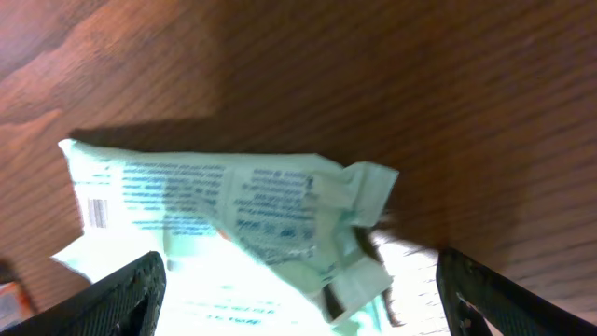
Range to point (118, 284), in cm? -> about 7.1cm
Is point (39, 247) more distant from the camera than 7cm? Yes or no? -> yes
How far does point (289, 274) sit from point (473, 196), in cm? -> about 5.8cm
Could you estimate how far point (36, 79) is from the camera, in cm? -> about 12.5cm
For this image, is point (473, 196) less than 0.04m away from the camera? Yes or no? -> no
